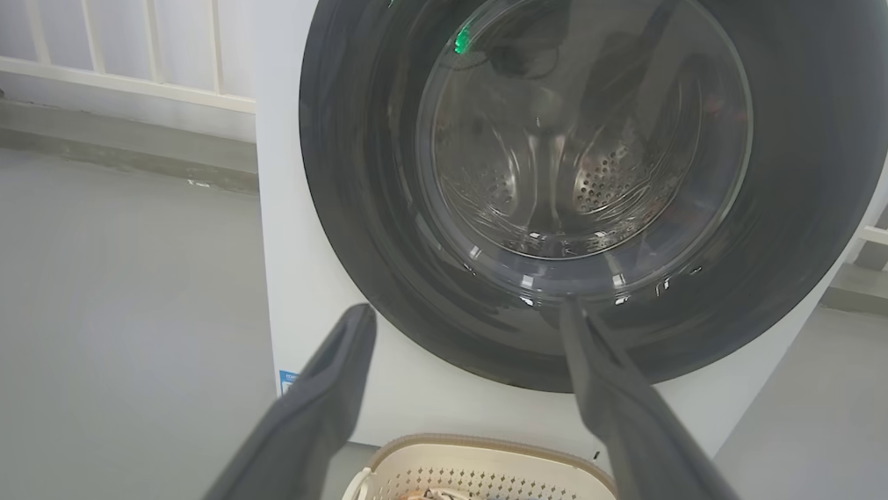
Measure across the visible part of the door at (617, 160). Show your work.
True size ≈ 47.8 cm
Endpoints: (304, 160), (883, 160)
Size in the image = 883 − 304 = 579 px
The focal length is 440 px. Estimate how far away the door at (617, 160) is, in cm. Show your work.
Distance from the camera = focal length × true size ÷ size in the image = 440 × 47.8 ÷ 579 = 36.3 cm
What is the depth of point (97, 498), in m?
0.50
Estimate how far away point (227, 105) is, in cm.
126.1
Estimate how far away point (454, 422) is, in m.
0.57
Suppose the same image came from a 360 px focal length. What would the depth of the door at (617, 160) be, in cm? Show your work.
Distance from the camera = focal length × true size ÷ size in the image = 360 × 47.8 ÷ 579 = 29.7 cm
